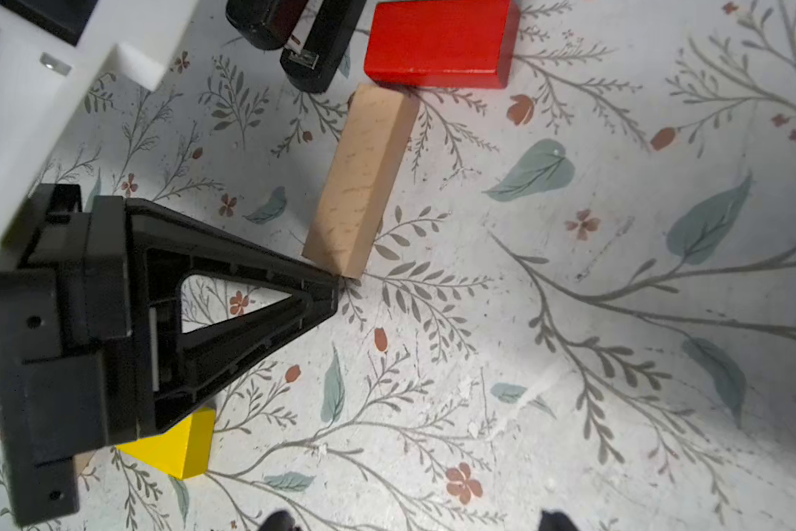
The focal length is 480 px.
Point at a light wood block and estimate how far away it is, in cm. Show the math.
Pixel: (382, 113)
Edges: (329, 170), (391, 190)
Apparent size = √((391 − 329)² + (190 − 170)²) = 65 px
Real size ≈ 2.8 cm
Distance from the camera = focal length × real size ÷ apparent size = 480 × 2.8 ÷ 65 = 20.7 cm
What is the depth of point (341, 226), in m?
0.20
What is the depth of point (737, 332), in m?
0.15
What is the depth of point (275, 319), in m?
0.19
